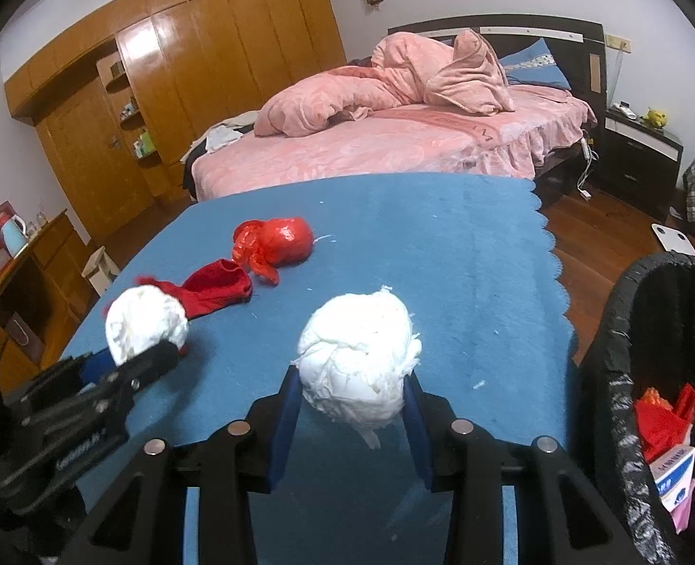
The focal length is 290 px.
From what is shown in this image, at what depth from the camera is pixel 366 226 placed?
288mm

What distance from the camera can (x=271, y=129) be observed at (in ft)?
3.449

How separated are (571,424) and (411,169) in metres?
0.575

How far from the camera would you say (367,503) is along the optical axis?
0.367ft

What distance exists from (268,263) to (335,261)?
60mm

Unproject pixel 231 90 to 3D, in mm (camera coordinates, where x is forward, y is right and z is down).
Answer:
(2340, -1174, -1976)

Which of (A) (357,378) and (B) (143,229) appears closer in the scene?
(A) (357,378)

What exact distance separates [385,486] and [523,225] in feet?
0.826

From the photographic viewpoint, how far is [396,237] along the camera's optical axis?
26.3 cm

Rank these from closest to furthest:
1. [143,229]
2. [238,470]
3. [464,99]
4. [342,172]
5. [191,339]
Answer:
[238,470] → [191,339] → [342,172] → [464,99] → [143,229]

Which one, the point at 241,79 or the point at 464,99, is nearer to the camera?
the point at 464,99

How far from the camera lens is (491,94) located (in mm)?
747

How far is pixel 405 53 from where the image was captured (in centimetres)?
90.0

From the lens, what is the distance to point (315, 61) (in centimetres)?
262.6

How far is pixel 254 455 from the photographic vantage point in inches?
2.57

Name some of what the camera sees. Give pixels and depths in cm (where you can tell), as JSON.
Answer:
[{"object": "black liner", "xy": [634, 354]}, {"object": "red sock", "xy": [216, 290], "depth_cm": 24.5}, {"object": "knotted red plastic bag", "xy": [278, 244], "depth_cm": 24.2}, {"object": "wooden wardrobe", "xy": [183, 69]}]

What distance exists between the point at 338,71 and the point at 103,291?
1935 mm

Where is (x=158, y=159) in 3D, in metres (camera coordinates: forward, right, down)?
(2.373, -1.959, -1.307)
